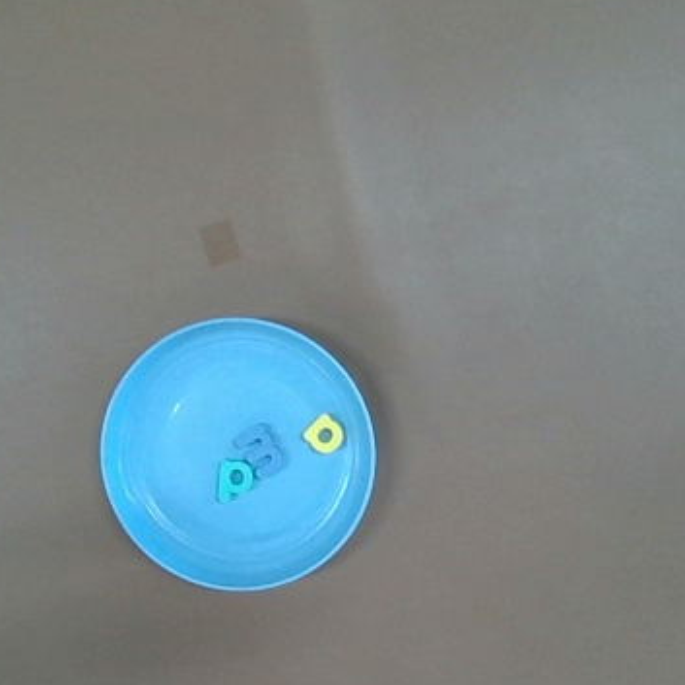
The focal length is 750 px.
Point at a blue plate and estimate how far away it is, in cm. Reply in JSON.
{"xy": [214, 408], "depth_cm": 55.6}
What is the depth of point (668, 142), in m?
0.52
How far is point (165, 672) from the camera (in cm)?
59.0
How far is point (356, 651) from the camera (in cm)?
57.7
